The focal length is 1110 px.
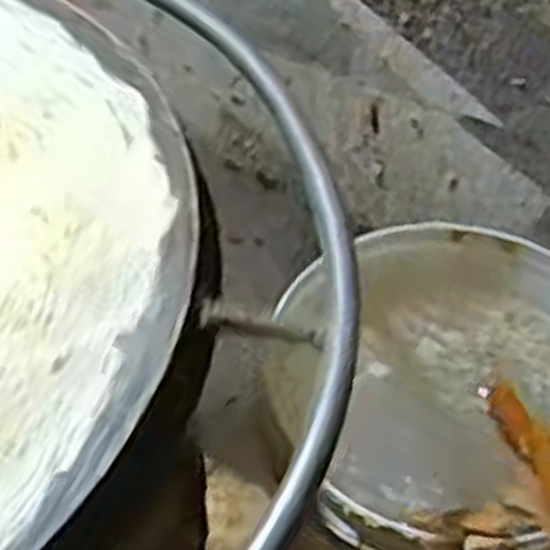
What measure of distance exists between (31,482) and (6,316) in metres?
0.108

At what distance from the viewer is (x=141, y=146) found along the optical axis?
699mm

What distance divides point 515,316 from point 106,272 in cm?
41.0

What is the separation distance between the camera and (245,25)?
3.410ft

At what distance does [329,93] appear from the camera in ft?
3.473

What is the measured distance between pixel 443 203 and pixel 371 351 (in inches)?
8.60

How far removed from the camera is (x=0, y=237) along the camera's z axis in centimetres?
64.4

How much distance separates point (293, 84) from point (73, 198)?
1.438 feet

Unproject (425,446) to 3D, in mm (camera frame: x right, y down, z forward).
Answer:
(119, 136, 875)

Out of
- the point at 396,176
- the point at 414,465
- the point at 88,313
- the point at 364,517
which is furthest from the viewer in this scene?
the point at 396,176

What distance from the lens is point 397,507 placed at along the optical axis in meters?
0.792

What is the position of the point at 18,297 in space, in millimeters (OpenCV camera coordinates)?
(-143, 13, 616)

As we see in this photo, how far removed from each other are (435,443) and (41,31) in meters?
0.429

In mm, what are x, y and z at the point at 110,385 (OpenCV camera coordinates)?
(-87, 58, 579)

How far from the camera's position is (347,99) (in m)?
1.052

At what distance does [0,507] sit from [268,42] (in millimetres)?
619

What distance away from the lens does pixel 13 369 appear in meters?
0.585

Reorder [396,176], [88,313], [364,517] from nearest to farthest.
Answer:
[88,313]
[364,517]
[396,176]

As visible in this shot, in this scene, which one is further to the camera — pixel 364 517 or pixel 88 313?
pixel 364 517

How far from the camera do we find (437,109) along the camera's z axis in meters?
1.007

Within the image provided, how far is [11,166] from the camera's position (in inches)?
27.05

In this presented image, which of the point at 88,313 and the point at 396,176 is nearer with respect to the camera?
the point at 88,313
